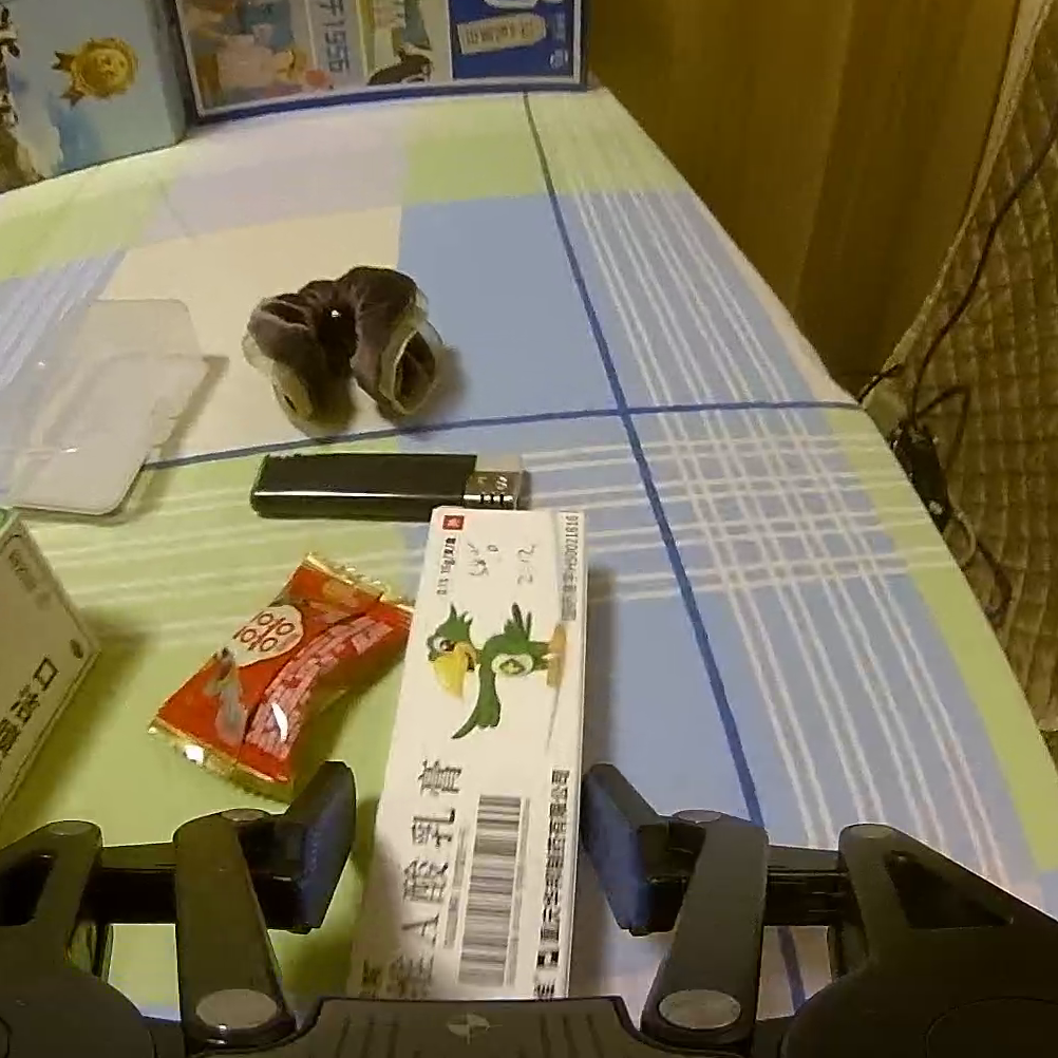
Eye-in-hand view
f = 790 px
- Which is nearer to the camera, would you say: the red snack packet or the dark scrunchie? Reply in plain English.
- Between the red snack packet and the dark scrunchie, the one closer to the camera is the red snack packet.
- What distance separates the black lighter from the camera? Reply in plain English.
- Measured from the camera, the black lighter is 234 millimeters away.
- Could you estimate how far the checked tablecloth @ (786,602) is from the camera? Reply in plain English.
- The distance between the camera and the checked tablecloth comes out to 210 millimeters.
